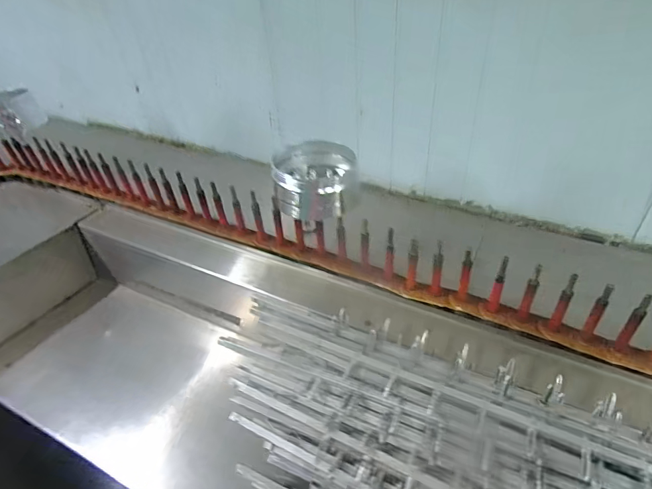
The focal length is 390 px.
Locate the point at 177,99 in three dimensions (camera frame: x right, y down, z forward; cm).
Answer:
(-47.0, -46.5, 130.6)

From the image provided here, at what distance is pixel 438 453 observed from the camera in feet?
1.725

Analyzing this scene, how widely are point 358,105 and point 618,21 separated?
21.98 inches

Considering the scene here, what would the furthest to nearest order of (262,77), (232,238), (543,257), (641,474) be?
(262,77)
(232,238)
(543,257)
(641,474)

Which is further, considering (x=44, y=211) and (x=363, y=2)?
(x=44, y=211)

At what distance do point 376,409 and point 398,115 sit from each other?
0.693 meters

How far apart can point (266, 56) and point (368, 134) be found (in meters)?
0.341

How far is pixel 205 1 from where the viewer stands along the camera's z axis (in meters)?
1.041

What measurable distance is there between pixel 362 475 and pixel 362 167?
776mm

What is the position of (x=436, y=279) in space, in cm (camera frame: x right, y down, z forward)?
(20.7, 6.6, 71.3)

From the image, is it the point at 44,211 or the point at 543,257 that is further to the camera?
the point at 44,211

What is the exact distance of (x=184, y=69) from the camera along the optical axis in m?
1.236

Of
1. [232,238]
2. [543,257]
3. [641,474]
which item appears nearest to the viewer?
[641,474]

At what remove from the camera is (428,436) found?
21.31 inches

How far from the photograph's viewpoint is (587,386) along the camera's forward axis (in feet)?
2.275

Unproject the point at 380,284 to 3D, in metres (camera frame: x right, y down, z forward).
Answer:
(0.112, 0.081, 0.781)

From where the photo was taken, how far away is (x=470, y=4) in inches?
29.85

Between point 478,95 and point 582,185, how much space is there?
31.8 centimetres

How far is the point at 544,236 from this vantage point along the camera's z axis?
90.1cm

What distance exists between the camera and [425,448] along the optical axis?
1.757ft

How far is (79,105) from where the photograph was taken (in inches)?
58.12

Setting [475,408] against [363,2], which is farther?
[363,2]

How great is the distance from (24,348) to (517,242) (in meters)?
1.212
